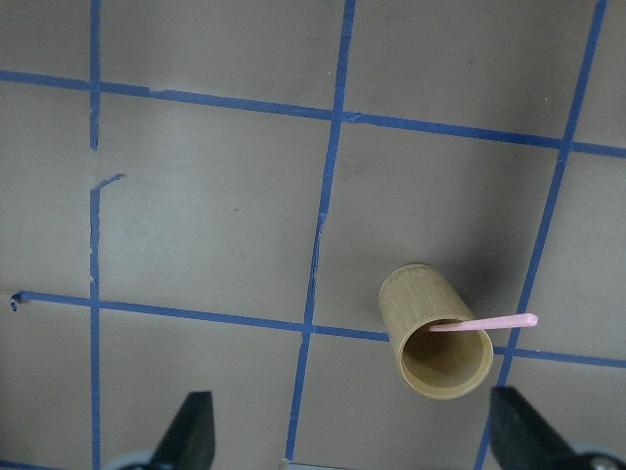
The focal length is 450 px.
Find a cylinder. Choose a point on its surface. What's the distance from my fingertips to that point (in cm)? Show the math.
Where the fingertips would meet: pixel (348, 399), depth ≈ 16.0 cm
Cylinder: pixel (444, 366), depth ≈ 43.9 cm
Ahead = object depth - fingertip depth = 43.9 - 16.0 = 27.9 cm
Right of the fingertips ≈ 11.3 cm
Down from the fingertips ≈ 6.9 cm
Distance = sqrt(ahead^2 + right^2 + down^2) = sqrt(27.9^2 + 11.3^2 + 6.9^2) = 30.9 cm
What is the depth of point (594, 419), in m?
0.554
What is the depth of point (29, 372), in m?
0.546
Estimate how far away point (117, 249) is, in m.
0.502
